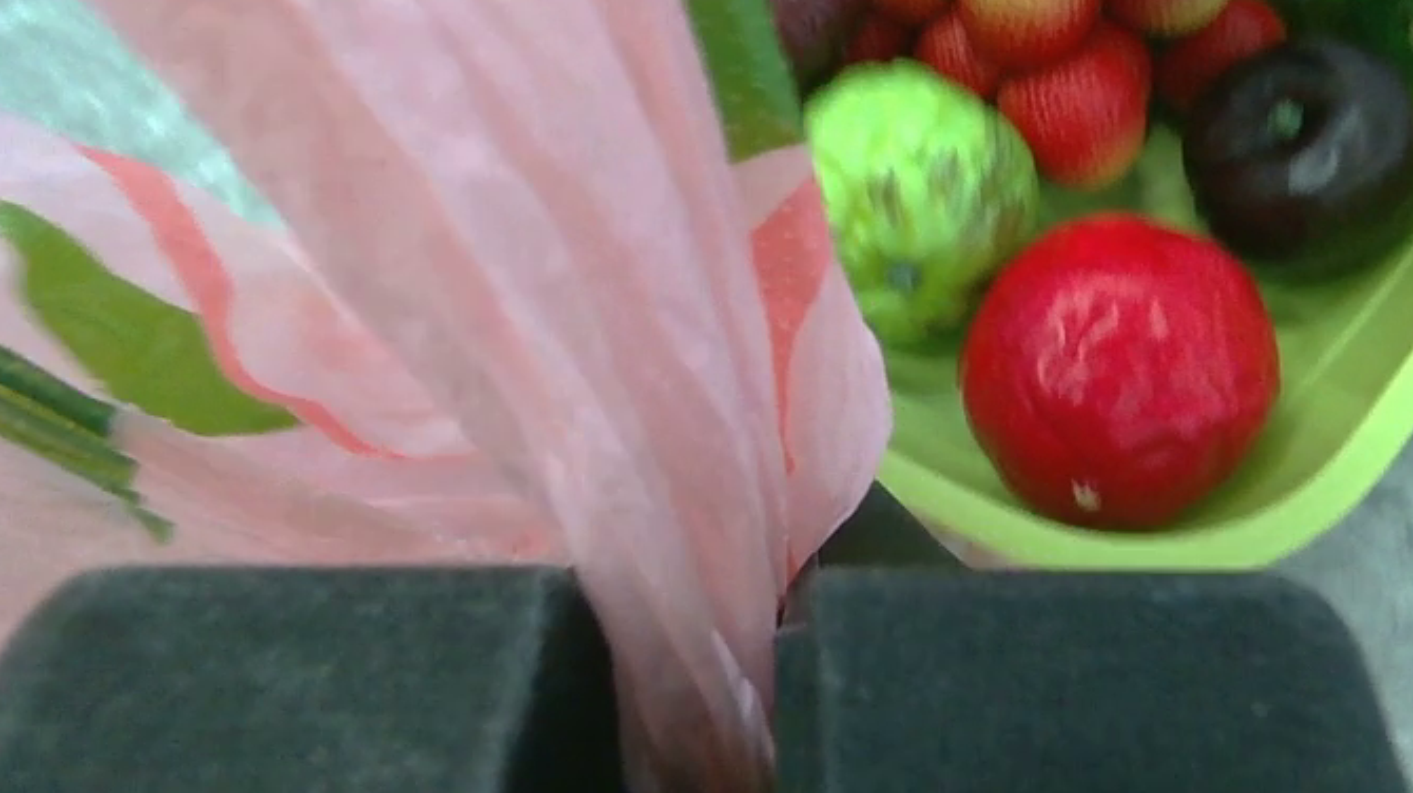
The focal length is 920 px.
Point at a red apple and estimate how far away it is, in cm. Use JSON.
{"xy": [1118, 372], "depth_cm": 19.5}
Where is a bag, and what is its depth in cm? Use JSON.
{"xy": [562, 222], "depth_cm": 6.7}
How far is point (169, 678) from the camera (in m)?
0.031
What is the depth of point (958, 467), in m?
0.248
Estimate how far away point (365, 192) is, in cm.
6.3
